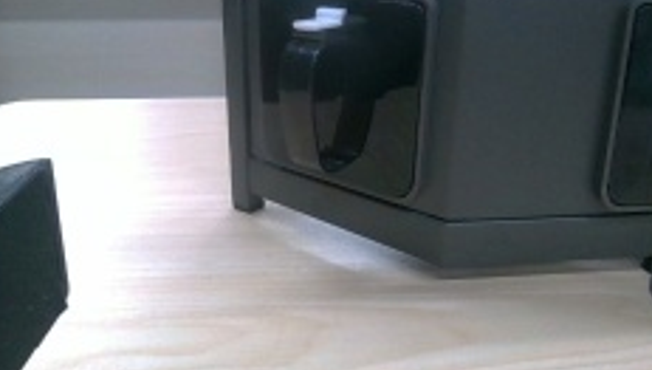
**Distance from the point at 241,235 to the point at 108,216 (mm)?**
My estimate is 83 mm.

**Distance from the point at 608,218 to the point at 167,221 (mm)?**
My estimate is 232 mm.

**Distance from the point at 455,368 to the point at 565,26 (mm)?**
My estimate is 145 mm.

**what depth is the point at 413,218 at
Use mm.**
295 mm.

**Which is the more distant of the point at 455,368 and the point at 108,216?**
The point at 108,216 is more distant.

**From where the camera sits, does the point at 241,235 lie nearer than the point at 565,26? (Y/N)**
N.

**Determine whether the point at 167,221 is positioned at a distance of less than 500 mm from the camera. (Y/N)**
Y.

